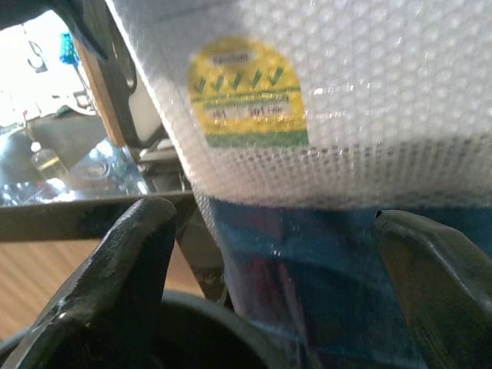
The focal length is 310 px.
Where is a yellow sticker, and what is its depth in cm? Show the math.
Location: (247, 92)
Opposite edges: (188, 92), (300, 91)
Apparent span = √((300 - 188)² + (92 - 91)²) = 112 px
Actual span ≈ 7.9 cm
Distance = focal length × actual span / apparent span = 310 × 7.9 / 112 = 21.9 cm
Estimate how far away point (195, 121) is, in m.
0.24
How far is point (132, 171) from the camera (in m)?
0.57
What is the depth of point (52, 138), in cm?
101.1
